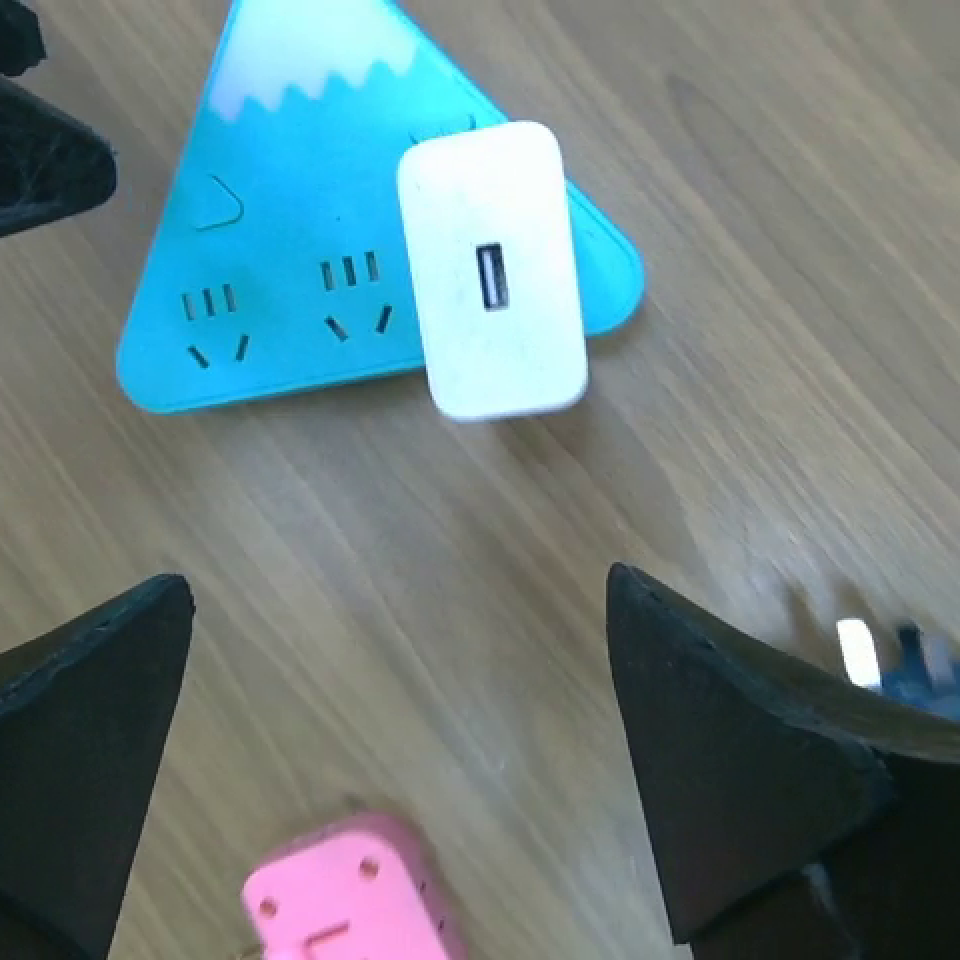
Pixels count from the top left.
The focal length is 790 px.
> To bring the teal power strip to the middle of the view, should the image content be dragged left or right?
Right
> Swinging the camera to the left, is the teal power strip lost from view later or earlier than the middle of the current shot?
Later
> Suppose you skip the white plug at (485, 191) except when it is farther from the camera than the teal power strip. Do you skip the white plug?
Yes
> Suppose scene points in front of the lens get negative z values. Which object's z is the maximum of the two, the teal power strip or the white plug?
The white plug
